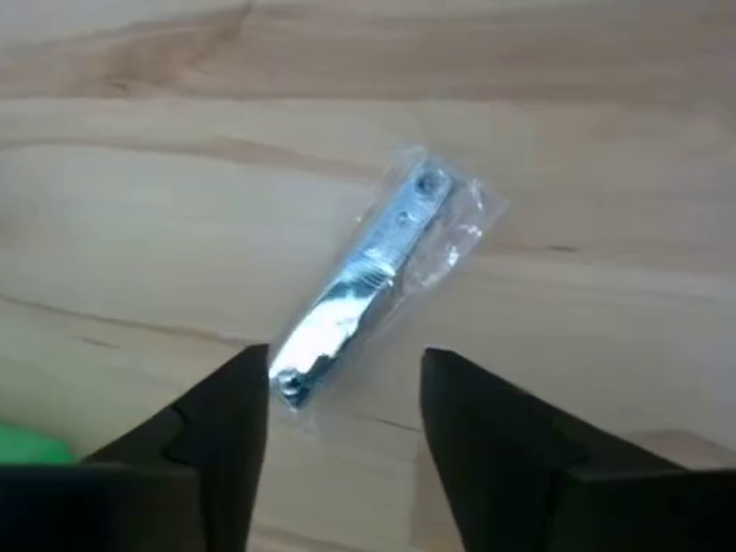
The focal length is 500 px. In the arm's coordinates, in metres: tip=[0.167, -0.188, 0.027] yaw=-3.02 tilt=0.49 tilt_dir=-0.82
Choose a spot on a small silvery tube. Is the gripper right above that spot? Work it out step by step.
Small silvery tube: pixel (368, 282)
Where the gripper would land: (376, 344)
Offset right in the picture ≈ -0.002 m
Offset up in the picture ≈ 0.018 m
Picture right, in the arm's axes = (cos(yaw), sin(yaw)) = (cos(-3.02), sin(-3.02)) = (-0.993, -0.121)
Picture up, in the arm's axes = (-sin(yaw), cos(yaw)) = (0.121, -0.993)
Move = offset right × picture right + offset up × picture up = -0.002 × (-0.993, -0.121) + 0.018 × (0.121, -0.993) = (0.004, -0.018) m
Target = tip + move = (0.167, -0.188) + (0.004, -0.018) = (0.171, -0.206) m
Length of the move = √(0.004² + (-0.018)²) = 0.018 m
Lined up (within 0.02 m)? 0.018 < 0.02, so yes
